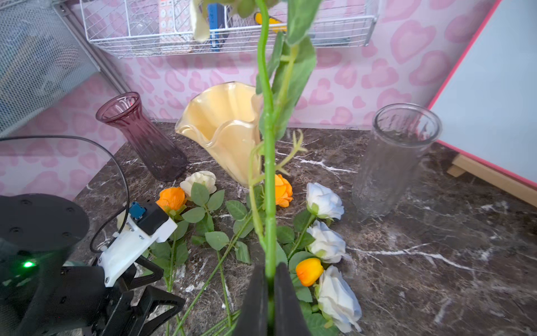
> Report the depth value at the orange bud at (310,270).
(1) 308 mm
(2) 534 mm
1
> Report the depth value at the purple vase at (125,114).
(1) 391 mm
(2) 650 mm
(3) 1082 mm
1
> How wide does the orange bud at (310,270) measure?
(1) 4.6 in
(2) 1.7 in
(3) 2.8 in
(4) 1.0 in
2
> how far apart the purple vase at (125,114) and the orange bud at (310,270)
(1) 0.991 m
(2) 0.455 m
2
